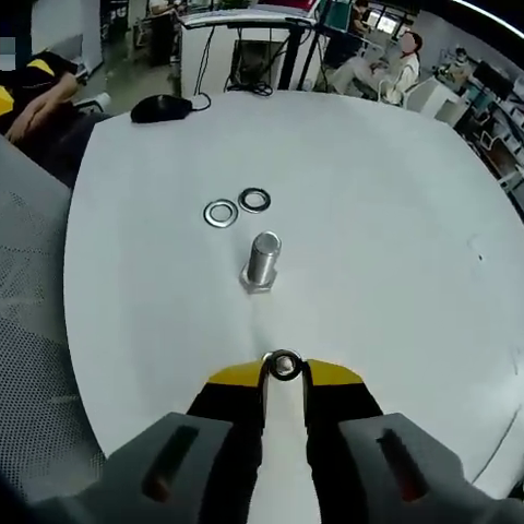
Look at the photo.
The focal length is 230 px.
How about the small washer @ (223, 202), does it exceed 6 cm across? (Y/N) N
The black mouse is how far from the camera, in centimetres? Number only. 27.3
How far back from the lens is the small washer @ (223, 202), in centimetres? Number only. 23.4
